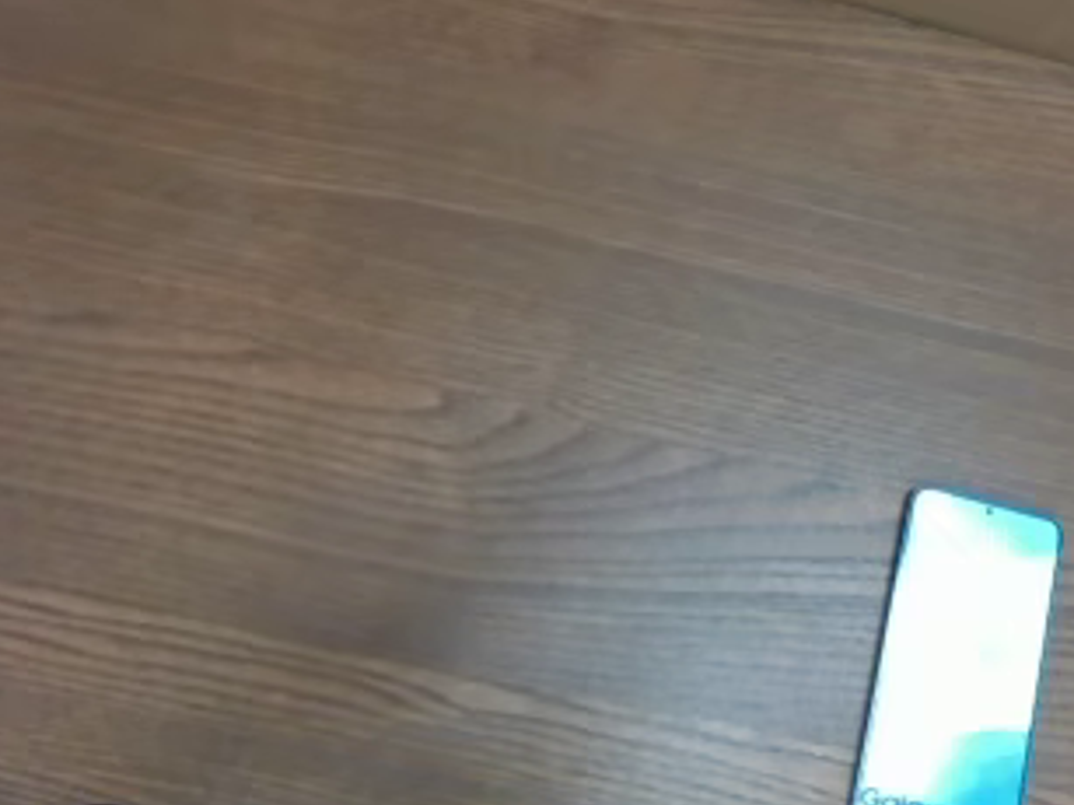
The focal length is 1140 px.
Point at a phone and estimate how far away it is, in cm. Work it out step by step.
Location: (946, 761)
Endpoints: (880, 658), (1035, 687)
Apparent span = √((1035 − 880)² + (687 − 658)²) = 158 px
True span ≈ 7.3 cm
Depth = focal length × true span / apparent span = 1140 × 7.3 / 158 = 52.7 cm
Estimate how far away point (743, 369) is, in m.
0.540
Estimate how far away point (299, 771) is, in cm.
47.0
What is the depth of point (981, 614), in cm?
52.2
